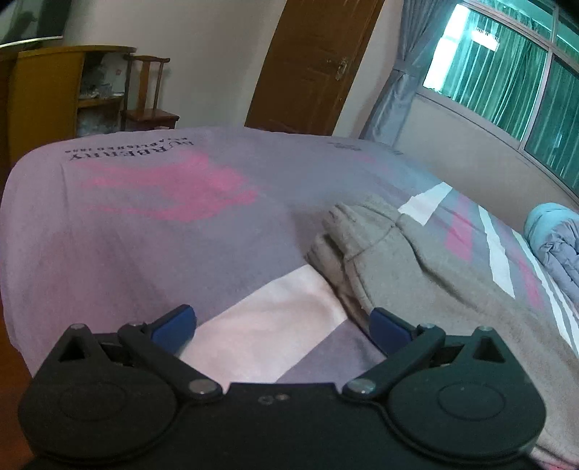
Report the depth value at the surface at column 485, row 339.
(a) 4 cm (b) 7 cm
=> b
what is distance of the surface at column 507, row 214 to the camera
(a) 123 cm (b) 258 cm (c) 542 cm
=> a
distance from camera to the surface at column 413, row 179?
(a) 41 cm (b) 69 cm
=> b
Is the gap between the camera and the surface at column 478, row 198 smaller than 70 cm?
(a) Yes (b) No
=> b
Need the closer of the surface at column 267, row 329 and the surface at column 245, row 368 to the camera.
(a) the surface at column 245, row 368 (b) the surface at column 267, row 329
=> a
